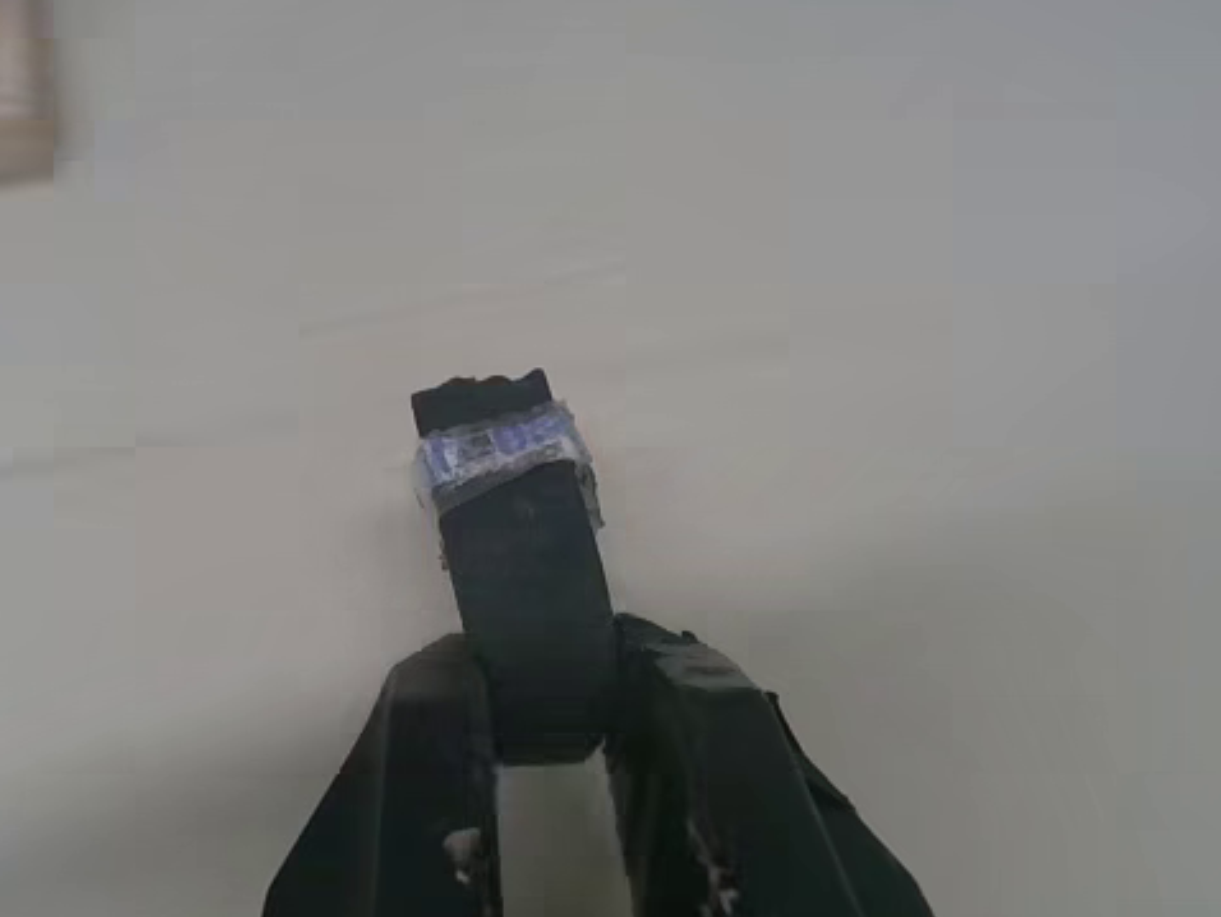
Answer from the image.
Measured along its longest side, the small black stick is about 4.1cm.
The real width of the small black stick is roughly 1.4cm.
